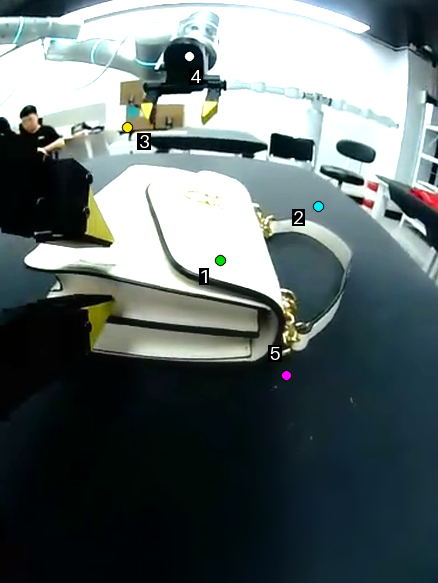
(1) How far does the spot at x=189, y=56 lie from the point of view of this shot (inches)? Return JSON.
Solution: {"result_in": 10.9}
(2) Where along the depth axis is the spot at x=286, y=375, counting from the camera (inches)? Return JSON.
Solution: {"result_in": 5.3}
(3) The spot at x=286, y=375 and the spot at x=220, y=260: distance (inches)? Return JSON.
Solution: {"result_in": 2.9}
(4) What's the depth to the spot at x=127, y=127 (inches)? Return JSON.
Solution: {"result_in": 84.8}
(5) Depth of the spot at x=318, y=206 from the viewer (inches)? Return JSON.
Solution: {"result_in": 15.1}
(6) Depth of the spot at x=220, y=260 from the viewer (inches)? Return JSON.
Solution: {"result_in": 5.1}
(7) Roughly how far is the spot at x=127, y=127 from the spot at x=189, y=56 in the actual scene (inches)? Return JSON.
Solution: {"result_in": 98.3}
